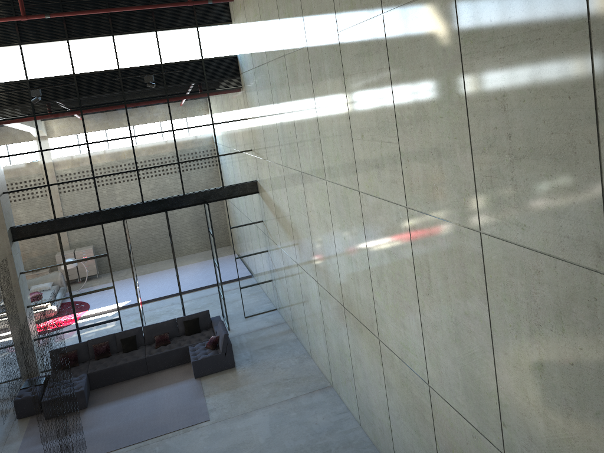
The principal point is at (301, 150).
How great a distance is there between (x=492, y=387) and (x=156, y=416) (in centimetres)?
795

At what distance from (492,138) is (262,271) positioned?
11347 millimetres

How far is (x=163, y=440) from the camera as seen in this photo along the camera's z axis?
9.78 meters

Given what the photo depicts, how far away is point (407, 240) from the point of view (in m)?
6.31

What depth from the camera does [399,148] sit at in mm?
6123

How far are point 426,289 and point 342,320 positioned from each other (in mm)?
3579

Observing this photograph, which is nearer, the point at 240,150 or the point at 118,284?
the point at 240,150

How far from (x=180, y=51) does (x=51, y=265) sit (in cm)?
642

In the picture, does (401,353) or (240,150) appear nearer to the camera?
(401,353)

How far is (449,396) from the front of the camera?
599cm

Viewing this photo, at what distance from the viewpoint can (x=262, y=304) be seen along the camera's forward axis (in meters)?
14.9

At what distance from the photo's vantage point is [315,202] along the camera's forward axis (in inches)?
381

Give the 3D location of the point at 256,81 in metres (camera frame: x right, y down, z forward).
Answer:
(-1.11, -1.68, 12.59)

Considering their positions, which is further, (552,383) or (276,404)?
(276,404)

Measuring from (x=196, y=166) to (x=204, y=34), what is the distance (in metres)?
3.58

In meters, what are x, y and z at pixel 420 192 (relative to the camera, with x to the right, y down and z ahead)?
(1.33, 0.47, 5.81)

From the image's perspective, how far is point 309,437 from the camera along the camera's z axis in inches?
364

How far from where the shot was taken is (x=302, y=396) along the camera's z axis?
10544 mm

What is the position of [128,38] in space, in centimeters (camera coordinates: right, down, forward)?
(-448, -290, 1339)

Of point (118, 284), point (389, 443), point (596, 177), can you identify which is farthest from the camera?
point (118, 284)

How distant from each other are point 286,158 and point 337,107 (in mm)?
3509

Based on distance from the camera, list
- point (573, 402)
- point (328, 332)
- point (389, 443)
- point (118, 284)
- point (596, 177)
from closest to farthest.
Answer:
point (596, 177)
point (573, 402)
point (389, 443)
point (328, 332)
point (118, 284)

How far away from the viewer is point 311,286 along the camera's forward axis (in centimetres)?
1097
